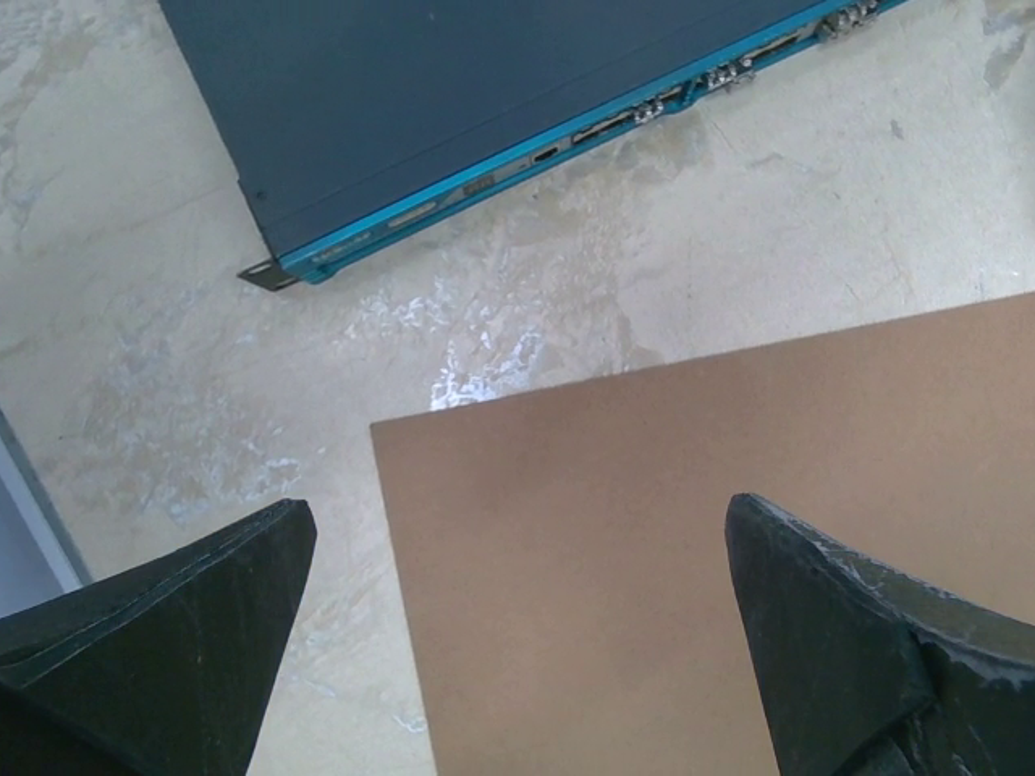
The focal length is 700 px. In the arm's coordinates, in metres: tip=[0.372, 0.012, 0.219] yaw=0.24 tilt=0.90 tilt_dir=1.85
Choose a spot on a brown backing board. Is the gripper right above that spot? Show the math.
Brown backing board: pixel (966, 435)
Going straight down, the gripper lands at: (556, 472)
Offset right in the image: about 0.206 m
Offset up in the image: about 0.018 m
Image right, in the arm's axes = (cos(yaw), sin(yaw)) = (cos(0.24), sin(0.24)) = (0.971, 0.238)
Image up, in the arm's axes = (-sin(yaw), cos(yaw)) = (-0.238, 0.971)
Move = offset right * image right + offset up * image up = 0.206 * (0.971, 0.238) + 0.018 * (-0.238, 0.971) = (0.196, 0.067) m
Target = tip + move = (0.372, 0.012) + (0.196, 0.067) = (0.568, 0.079) m
Length of the move = sqrt(0.196^2 + 0.067^2) = 0.207 m
Lined up (within 0.02 m)? 0.207 >= 0.02, so no
